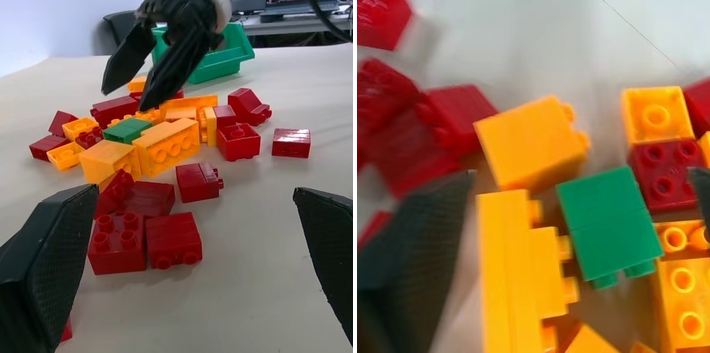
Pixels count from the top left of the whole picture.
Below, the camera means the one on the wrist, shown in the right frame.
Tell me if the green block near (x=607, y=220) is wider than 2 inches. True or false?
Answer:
False.
